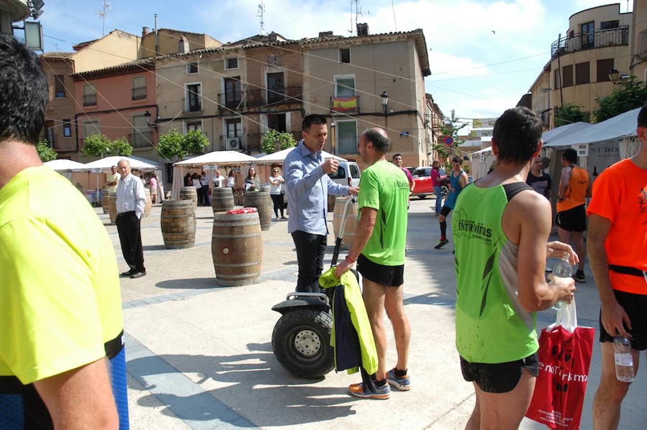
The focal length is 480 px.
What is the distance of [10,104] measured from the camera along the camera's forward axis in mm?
1028

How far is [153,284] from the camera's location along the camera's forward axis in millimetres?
7109

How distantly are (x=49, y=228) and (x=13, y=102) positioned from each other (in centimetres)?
31

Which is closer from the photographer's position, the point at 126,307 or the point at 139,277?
the point at 126,307

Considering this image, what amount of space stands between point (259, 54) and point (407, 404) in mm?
32377

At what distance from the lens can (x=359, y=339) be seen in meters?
3.22

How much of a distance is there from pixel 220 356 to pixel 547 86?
4277 cm

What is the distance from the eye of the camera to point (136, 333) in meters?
4.88

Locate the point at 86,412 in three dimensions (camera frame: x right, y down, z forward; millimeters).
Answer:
(-470, 390, 950)

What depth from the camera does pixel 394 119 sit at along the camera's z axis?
31109 millimetres

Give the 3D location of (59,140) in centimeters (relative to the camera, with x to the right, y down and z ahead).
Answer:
(-2116, -595, 3847)

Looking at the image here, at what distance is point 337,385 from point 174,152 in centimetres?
3027

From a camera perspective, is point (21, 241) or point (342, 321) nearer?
point (21, 241)

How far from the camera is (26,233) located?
92 cm

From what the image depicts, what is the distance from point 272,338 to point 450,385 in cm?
139

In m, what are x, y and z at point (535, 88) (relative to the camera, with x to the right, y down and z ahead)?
(21.54, -12.91, 48.88)

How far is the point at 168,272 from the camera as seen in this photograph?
7957 mm

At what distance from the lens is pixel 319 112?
32.5 m

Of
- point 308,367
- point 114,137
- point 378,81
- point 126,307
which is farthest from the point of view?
point 114,137

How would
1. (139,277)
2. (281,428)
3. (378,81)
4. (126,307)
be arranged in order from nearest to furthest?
(281,428) < (126,307) < (139,277) < (378,81)

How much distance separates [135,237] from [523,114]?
267 inches

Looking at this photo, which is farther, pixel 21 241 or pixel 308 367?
pixel 308 367

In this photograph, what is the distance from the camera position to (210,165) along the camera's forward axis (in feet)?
85.4
